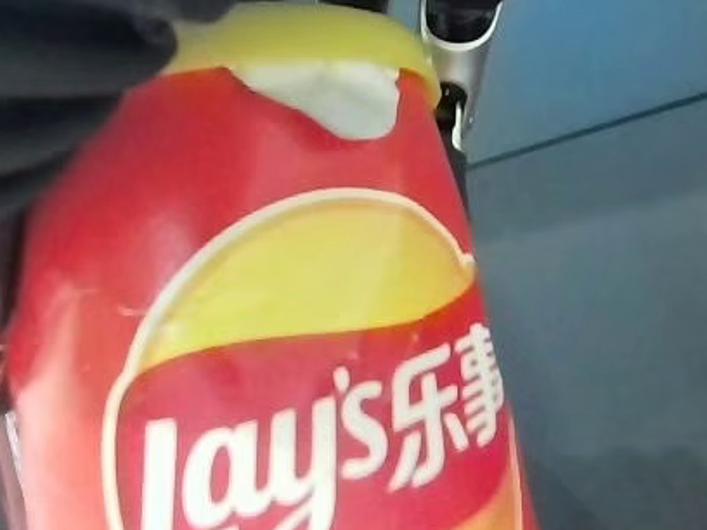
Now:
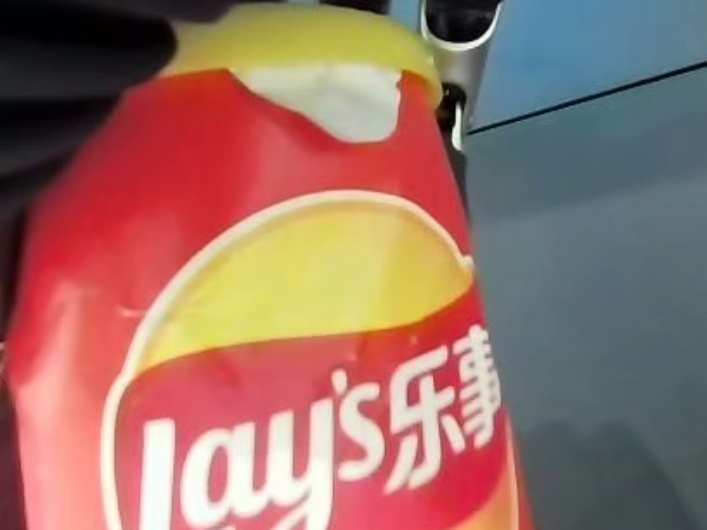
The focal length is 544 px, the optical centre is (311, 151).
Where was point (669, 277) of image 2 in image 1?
[666, 287]
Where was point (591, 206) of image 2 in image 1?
[596, 228]
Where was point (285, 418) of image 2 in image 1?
moved
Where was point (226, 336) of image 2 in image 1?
moved
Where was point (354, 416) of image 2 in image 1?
moved
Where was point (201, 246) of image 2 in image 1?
moved
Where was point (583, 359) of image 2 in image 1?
[596, 358]
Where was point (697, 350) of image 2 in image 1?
[692, 349]
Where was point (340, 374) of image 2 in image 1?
moved
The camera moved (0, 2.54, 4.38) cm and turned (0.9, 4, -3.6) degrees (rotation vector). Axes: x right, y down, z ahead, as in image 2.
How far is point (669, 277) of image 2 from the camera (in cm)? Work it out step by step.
Match in image 1: (666, 287)
Lens distortion: small
Without the rotation = (666, 287) rotated by (-0.9, -4, 3.6) degrees = (607, 310)
Shift in x = 607 − 669 = -62 px
Pixels from centre = 607 − 311 = 296 px
Depth = (focal length × move right − pixels from centre × move ahead) / shift = (544 × 0 − 296 × 4.38) / (-62) = (0 − 1296.48) / (-62) = -1296.48 / (-62) = 20.9 cm
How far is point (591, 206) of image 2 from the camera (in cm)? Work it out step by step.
Match in image 1: (596, 228)
Lens distortion: small
Without the rotation = (596, 228) rotated by (-0.9, -4, 3.6) degrees = (544, 250)
Shift in x = 544 − 591 = -47 px
Pixels from centre = 544 − 311 = 233 px
Depth = (focal length × move right − pixels from centre × move ahead) / shift = (544 × 0 − 233 × 4.38) / (-47) = (0 − 1020.54) / (-47) = -1020.54 / (-47) = 21.7 cm
